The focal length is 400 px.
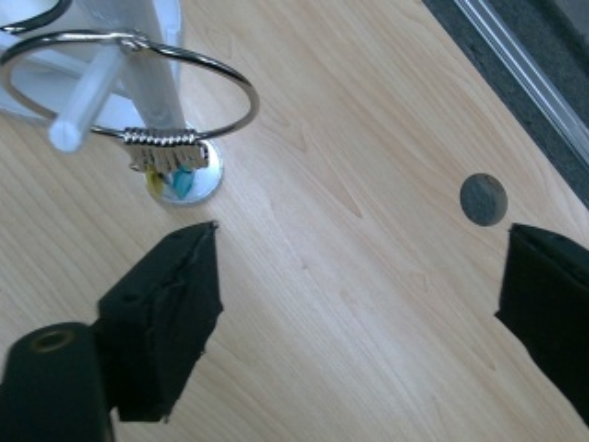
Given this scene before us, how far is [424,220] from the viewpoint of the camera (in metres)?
0.340

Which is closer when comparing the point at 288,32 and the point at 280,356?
the point at 280,356

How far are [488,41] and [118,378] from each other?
129.5cm

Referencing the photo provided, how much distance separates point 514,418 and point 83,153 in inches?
16.08

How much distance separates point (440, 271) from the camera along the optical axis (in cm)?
33.7

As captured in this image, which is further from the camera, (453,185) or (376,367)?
(453,185)

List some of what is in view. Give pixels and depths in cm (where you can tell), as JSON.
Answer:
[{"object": "wire coil", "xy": [161, 139]}, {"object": "grey disc", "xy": [483, 199], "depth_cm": 35.5}, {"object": "peg", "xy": [87, 102], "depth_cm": 10.1}, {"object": "ring", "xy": [133, 93]}]

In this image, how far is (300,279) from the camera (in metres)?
0.316

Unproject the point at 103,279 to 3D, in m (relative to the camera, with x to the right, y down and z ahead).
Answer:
(-0.134, 0.041, 0.294)

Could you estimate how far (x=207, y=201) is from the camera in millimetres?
313

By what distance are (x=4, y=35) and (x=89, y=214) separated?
0.168 metres

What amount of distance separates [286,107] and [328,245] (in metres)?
0.120

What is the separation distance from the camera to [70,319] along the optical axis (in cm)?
28.7

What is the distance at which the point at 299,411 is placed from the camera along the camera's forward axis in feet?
0.992

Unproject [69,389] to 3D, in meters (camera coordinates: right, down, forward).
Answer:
(-0.029, 0.022, 0.055)

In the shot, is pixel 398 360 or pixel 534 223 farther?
pixel 534 223

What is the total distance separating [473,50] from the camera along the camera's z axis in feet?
3.549

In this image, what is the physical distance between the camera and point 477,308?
338mm
